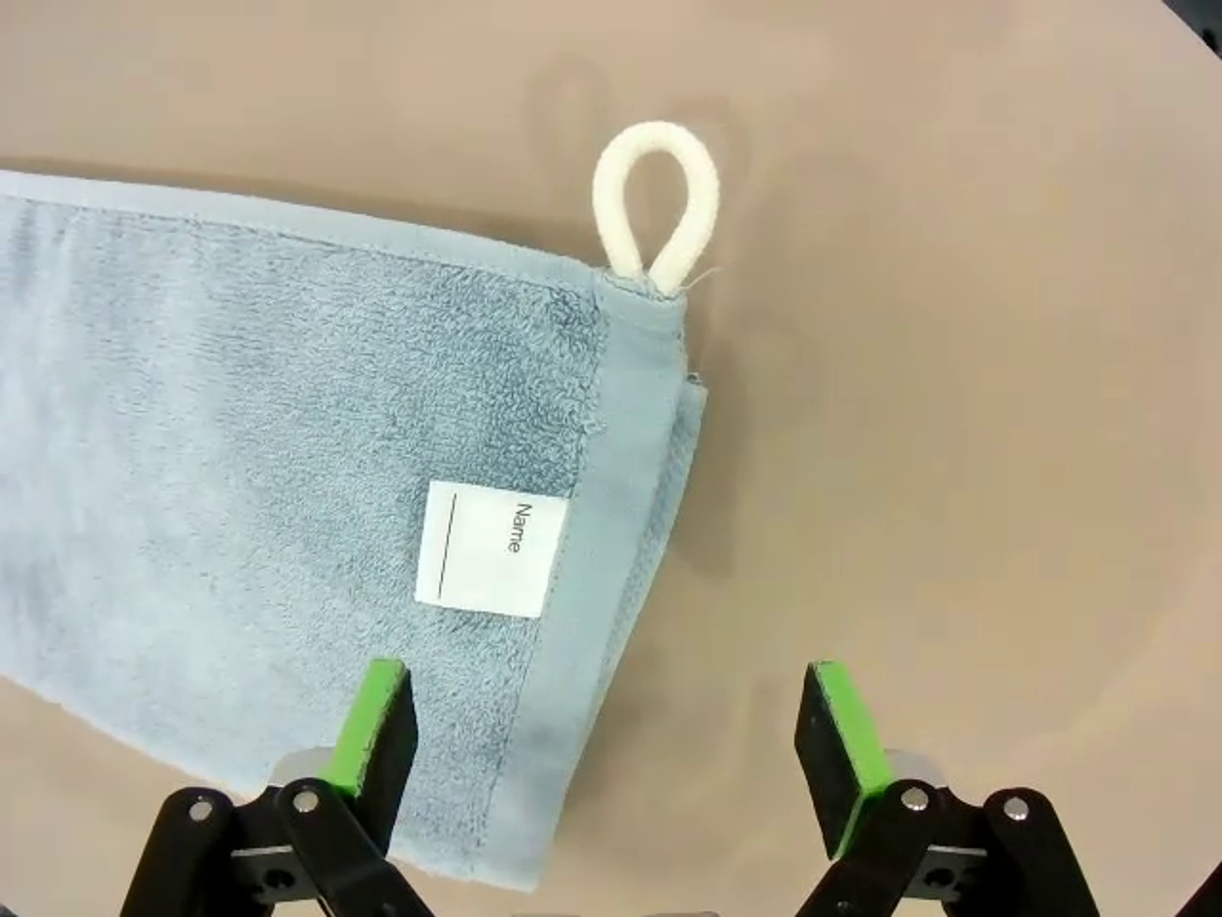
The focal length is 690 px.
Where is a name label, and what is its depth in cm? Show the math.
Location: (491, 551)
Endpoints: (423, 540), (555, 559)
Size in pixels = sqrt((555 - 423)^2 + (559 - 540)^2) = 133 px
Real size: about 3.3 cm
Depth = focal length * real size / size in pixels = 690 * 3.3 / 133 = 17.1 cm
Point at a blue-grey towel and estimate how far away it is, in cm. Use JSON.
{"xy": [251, 438], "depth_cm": 15.7}
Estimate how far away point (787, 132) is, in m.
0.14
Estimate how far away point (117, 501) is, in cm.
16.2
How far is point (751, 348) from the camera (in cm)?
15.6
